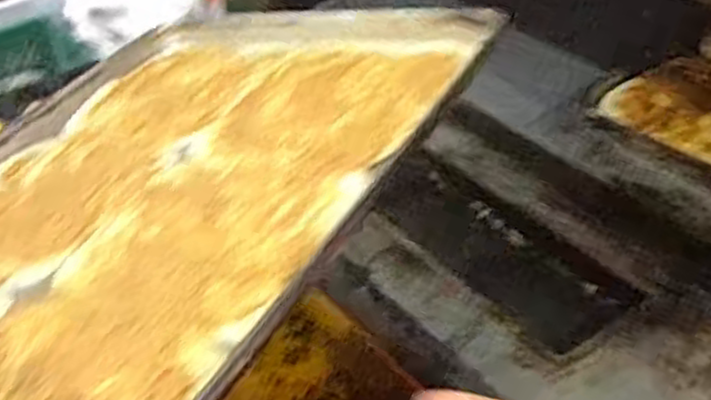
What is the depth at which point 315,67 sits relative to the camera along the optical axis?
0.725m

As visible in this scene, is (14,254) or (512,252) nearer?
(14,254)

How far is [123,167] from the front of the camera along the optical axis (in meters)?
0.634

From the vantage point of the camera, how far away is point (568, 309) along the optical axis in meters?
0.802

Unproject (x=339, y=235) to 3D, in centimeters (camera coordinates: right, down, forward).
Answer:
(-1.0, 2.2, 46.8)

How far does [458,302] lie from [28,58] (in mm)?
1278

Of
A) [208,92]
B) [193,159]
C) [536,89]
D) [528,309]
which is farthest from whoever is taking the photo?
[536,89]

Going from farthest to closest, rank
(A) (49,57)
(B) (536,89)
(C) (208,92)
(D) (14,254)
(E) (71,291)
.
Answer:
(A) (49,57) > (B) (536,89) > (C) (208,92) > (D) (14,254) > (E) (71,291)

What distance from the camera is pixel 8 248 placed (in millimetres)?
562

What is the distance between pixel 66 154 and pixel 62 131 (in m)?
0.047

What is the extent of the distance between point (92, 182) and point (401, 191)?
40.2cm

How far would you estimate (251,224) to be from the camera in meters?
0.524

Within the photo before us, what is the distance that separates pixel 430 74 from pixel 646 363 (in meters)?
0.302

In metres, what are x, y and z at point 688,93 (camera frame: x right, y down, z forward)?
(0.373, -0.118, 0.933)

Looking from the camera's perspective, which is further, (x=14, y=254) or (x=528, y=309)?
(x=528, y=309)

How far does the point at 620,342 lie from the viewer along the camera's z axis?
0.696m

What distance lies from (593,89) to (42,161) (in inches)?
24.61

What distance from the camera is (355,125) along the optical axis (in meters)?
0.621

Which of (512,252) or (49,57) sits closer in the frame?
(512,252)

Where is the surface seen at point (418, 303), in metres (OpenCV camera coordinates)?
(0.057, 0.097, 0.728)

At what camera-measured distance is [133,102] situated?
0.756 m

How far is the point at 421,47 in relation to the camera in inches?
27.66

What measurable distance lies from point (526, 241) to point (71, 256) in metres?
0.491
